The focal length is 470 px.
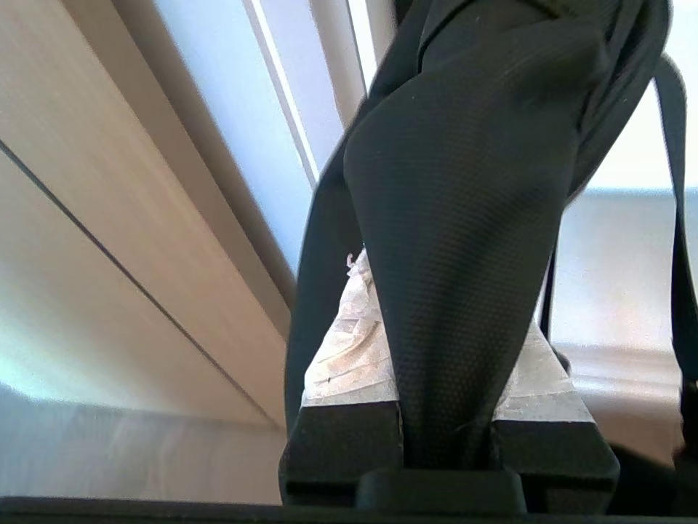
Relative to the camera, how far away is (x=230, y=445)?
3.515 ft

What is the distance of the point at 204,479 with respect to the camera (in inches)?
40.61

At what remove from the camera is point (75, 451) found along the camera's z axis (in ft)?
3.765

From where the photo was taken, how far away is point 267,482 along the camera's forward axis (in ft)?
3.235

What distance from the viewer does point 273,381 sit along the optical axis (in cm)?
79.6

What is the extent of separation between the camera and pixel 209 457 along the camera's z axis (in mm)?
1064

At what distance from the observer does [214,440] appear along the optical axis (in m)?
1.088

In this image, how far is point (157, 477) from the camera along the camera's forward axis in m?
1.058
